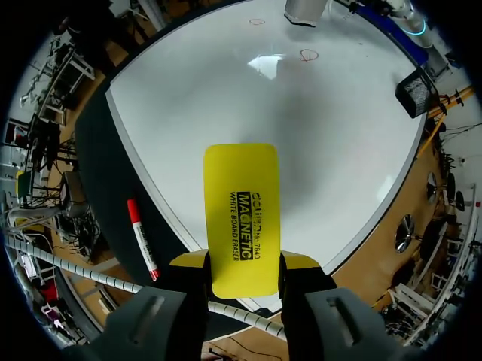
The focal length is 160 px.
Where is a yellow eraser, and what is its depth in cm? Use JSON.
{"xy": [242, 178], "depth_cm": 9.4}
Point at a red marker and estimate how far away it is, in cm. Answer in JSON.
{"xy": [132, 208], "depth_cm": 19.9}
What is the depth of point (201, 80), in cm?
20.6
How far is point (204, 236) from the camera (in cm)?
19.4
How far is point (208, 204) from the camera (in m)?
0.091
